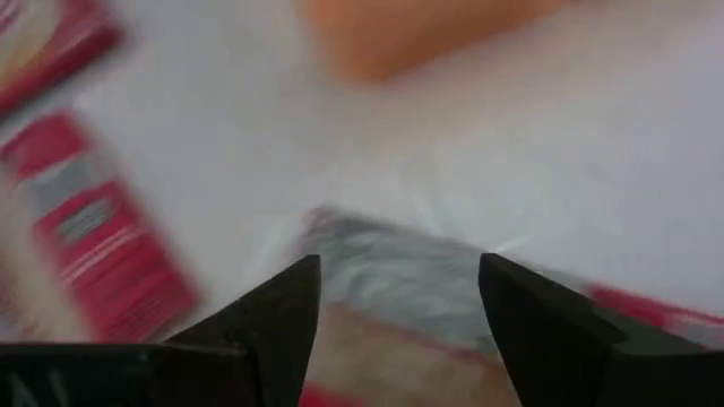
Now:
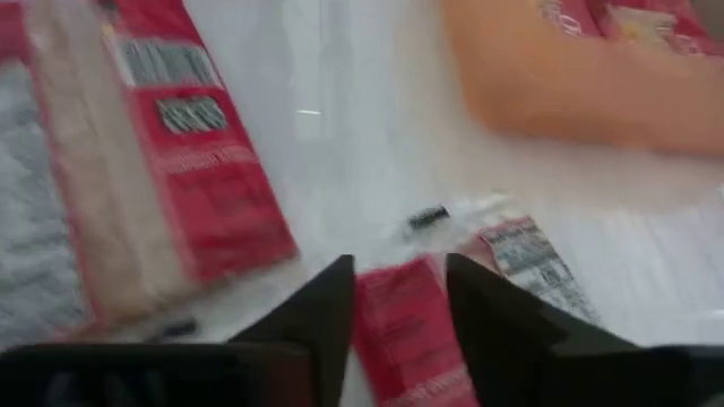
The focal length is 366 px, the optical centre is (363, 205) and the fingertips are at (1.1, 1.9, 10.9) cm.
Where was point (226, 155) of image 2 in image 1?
[114, 242]
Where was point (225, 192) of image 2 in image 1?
[117, 274]
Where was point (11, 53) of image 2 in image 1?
out of view
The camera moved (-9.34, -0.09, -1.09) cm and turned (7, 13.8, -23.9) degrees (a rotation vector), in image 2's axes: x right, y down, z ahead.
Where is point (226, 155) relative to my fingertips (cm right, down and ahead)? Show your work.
Match in image 1: (114, 242)
Lens distortion: small
With the camera's turn undone = (114, 242) rotated by (-7, -13.8, 23.9) degrees = (-44, 150)
Shift in x = -44 - 226 = -270 px
Pixels from centre = -44 - 363 = -407 px
Depth = (focal length · move right - pixels from centre · move ahead) / shift = (366 · (-9.34) - (-407) · (-1.09)) / (-270) = (-3418.44 - 443.63) / (-270) = -3862.07 / (-270) = 14.3 cm
Right of the camera = (x - centre x) · depth / focal length = (226 - 363) · 14.3 / 366 = -5.4 cm
Down from the camera = (y - centre y) · depth / focal length = (155 - 205) · 14.3 / 366 = -2.0 cm
From the fingertips = (right, down, depth) - fingertips = (-5.4, -2.0, 14.3) - (1.1, 1.9, 10.9) = (-6.5, -3.9, 3.4) cm
Between the fingers? no
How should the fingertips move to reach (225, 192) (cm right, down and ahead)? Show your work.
Match in image 1: (117, 274)
Lens distortion: small
With the camera's turn undone = (117, 274) rotated by (-7, -13.8, 23.9) degrees = (-63, 187)
Shift in x = -63 - 225 = -288 px
Pixels from centre = -63 - 363 = -426 px
Depth = (focal length · move right - pixels from centre · move ahead) / shift = (366 · (-9.34) - (-426) · (-1.09)) / (-288) = (-3418.44 - 464.34) / (-288) = -3882.78 / (-288) = 13.5 cm
Right of the camera = (x - centre x) · depth / focal length = (225 - 363) · 13.5 / 366 = -5.1 cm
Down from the camera = (y - centre y) · depth / focal length = (192 - 205) · 13.5 / 366 = -0.5 cm
From the fingertips = (right, down, depth) - fingertips = (-5.1, -0.5, 13.5) - (1.1, 1.9, 10.9) = (-6.2, -2.4, 2.6) cm
Between the fingers? no
